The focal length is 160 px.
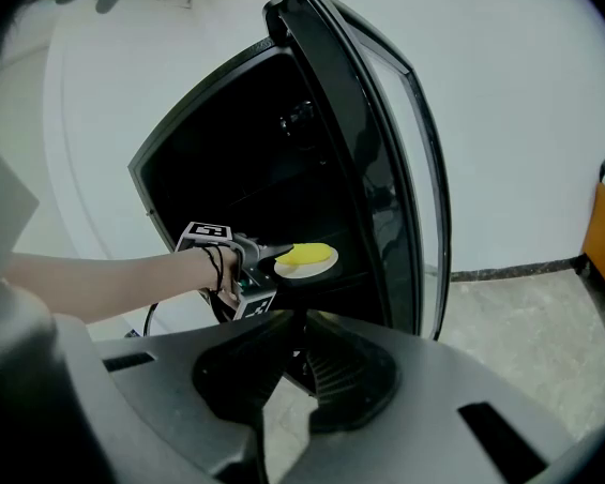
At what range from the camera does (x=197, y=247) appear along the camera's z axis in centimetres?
18.4

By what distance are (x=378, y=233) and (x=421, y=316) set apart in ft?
0.512

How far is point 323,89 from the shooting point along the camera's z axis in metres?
0.113

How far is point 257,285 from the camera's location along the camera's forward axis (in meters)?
0.180

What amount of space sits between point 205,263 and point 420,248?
235 millimetres

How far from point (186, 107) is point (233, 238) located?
0.698 feet

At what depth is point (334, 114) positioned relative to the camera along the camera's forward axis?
12.3 cm

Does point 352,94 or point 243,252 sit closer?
point 352,94

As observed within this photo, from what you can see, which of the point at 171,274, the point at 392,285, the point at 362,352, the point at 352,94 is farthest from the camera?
the point at 392,285

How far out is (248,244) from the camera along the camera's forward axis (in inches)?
8.43

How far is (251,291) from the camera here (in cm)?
16.7

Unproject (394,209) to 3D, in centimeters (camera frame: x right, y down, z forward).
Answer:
(8.9, -3.1, 14.2)

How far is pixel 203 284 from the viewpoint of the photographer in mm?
168

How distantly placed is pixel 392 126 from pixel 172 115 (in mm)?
303

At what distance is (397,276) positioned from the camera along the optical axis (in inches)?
7.08

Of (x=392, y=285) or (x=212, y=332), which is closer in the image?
(x=212, y=332)

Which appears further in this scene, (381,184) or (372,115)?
(381,184)

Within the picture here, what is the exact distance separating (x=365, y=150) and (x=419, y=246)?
11.2 centimetres

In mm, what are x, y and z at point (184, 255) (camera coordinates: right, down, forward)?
(-129, 16, 156)

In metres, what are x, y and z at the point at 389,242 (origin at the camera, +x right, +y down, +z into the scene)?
(0.094, 0.001, 0.164)

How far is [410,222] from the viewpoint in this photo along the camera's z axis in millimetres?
138

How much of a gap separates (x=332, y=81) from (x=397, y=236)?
0.163 metres

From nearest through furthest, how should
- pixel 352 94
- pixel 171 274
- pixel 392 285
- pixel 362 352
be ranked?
pixel 362 352 → pixel 352 94 → pixel 171 274 → pixel 392 285
